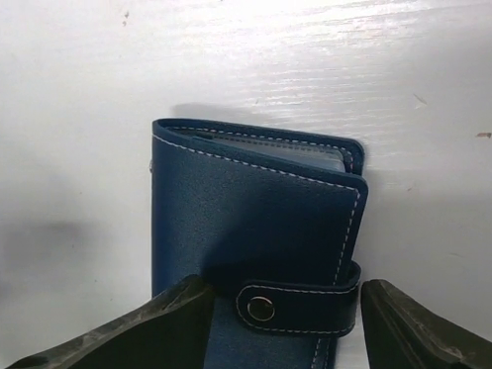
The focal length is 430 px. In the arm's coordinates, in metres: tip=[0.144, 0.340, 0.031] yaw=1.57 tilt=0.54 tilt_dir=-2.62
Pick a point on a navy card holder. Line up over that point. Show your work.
Navy card holder: at (251, 207)
Spot straight below the gripper: (285, 286)
Error right in the picture ≈ -0.011 m
Error up in the picture ≈ 0.029 m
Picture right, in the arm's axes = (cos(yaw), sin(yaw)) = (cos(1.57), sin(1.57)) = (0.001, 1.000)
Picture up, in the arm's axes = (-sin(yaw), cos(yaw)) = (-1.000, 0.001)
Move = error right × picture right + error up × picture up = -0.011 × (0.001, 1.000) + 0.029 × (-1.000, 0.001) = (-0.029, -0.011) m
Target = tip + move = (0.144, 0.340) + (-0.029, -0.011) = (0.115, 0.329) m
Distance to move = √((-0.029)² + (-0.011)²) = 0.031 m
Lined up before moving (within 0.02 m)? 0.031 ≥ 0.02, so no
